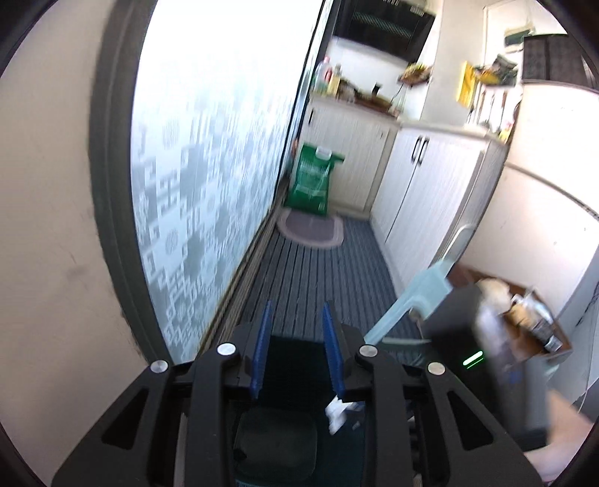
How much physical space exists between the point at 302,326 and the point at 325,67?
1.42 metres

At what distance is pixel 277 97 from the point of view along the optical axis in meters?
0.52

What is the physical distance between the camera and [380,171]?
137.1cm

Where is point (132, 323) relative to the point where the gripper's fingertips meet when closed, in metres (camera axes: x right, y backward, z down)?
(-0.133, -0.014, 0.026)

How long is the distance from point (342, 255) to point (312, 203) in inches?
16.80

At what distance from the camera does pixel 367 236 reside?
4.388ft

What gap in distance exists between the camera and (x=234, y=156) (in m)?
0.36

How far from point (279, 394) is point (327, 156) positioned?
1.29 metres

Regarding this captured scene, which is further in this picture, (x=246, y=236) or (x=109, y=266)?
(x=246, y=236)

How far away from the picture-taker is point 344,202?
151.1cm

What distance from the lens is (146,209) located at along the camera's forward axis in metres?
0.17

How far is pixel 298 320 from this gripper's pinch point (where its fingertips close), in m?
0.61

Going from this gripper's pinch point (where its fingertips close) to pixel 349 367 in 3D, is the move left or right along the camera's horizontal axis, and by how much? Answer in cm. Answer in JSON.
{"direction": "right", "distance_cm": 1.9}

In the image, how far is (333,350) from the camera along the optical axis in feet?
0.28

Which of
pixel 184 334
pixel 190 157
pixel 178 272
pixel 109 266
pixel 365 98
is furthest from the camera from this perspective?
pixel 365 98

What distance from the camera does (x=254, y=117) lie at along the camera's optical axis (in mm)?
395

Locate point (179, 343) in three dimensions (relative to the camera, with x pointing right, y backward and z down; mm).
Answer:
(-179, -297, 146)

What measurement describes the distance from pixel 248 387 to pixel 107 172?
13.1 cm

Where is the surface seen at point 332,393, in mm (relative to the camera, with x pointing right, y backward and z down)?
(68, -375, 278)

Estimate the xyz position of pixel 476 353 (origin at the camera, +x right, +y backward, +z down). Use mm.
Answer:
(79, -70, 46)

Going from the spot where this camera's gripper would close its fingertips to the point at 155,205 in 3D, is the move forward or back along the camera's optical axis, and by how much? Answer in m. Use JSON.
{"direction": "forward", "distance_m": 0.049}

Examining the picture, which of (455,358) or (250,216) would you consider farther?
(250,216)

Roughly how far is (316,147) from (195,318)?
1.26m

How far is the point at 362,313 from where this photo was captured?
792 millimetres

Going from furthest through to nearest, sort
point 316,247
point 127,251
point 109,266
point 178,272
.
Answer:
point 316,247, point 178,272, point 127,251, point 109,266

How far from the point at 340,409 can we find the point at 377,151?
1437mm

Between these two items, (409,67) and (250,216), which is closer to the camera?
(250,216)
